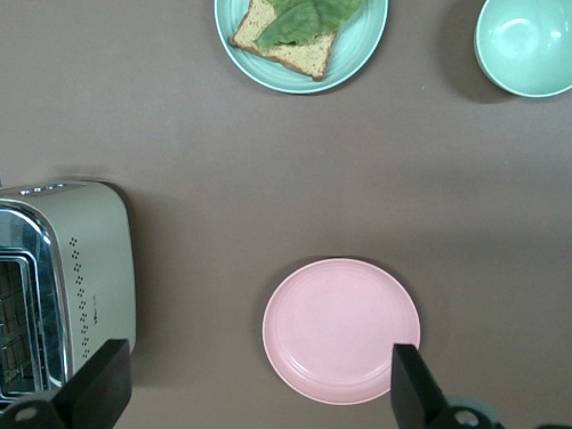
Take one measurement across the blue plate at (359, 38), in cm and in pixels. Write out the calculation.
Actual span: about 19.8 cm
Opposite edges: (215, 7), (387, 7)
Span in the image = 387 - 215 = 172 px
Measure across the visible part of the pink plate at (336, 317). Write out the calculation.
Actual span: about 19.4 cm
Opposite edges: (298, 391), (379, 268)
Span in the image = sqrt((379 - 298)^2 + (391 - 268)^2) = 147 px
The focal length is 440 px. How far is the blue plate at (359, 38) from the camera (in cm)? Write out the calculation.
Depth = focal length * actual span / span in the image = 440 * 19.8 / 172 = 50.7 cm
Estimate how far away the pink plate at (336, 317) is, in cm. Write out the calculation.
Depth = focal length * actual span / span in the image = 440 * 19.4 / 147 = 58.1 cm
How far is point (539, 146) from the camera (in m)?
0.529
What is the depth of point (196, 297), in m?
0.588
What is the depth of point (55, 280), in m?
0.410
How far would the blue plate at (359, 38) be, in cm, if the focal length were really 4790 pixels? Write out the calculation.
Depth = focal length * actual span / span in the image = 4790 * 19.8 / 172 = 551.4 cm
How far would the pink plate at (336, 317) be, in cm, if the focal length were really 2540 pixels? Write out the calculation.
Depth = focal length * actual span / span in the image = 2540 * 19.4 / 147 = 335.2 cm
